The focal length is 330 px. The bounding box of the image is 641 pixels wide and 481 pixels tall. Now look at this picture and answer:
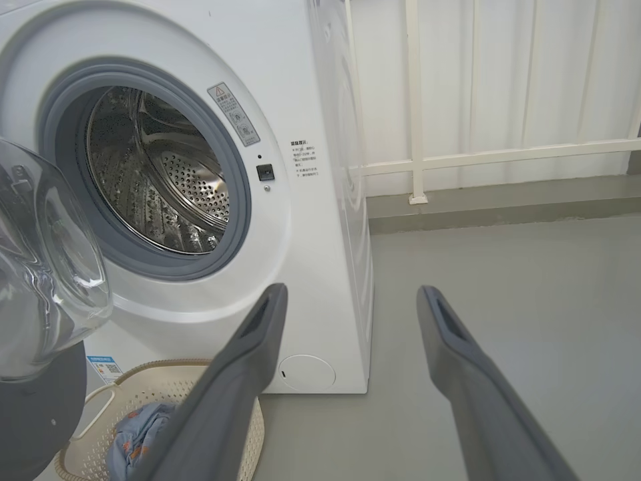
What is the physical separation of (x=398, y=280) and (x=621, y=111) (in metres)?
0.965

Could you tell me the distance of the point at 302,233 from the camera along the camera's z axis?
46.1 centimetres

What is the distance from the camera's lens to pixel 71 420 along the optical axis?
1.156ft

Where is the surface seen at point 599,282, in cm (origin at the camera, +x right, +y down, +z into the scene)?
(69.9, 10.7, 78.6)

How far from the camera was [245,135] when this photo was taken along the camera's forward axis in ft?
1.401

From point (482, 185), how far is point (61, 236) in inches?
52.86

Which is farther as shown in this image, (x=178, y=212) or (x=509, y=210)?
(x=509, y=210)

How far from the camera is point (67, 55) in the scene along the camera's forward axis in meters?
0.416

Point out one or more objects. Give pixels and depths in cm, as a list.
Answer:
- white railing [515,151]: 113.4 cm
- low grey kerb [549,201]: 110.6 cm

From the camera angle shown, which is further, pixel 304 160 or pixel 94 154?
pixel 94 154

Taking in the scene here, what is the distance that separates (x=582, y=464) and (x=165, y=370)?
2.267ft

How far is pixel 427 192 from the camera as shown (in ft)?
4.370

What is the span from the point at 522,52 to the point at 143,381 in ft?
4.439

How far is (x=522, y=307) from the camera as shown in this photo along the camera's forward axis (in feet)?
2.490

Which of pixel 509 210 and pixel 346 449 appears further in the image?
pixel 509 210

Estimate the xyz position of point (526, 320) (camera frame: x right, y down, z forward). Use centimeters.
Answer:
(46.0, 17.9, 72.0)

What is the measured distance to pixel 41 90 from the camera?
1.452ft

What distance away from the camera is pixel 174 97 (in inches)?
16.34
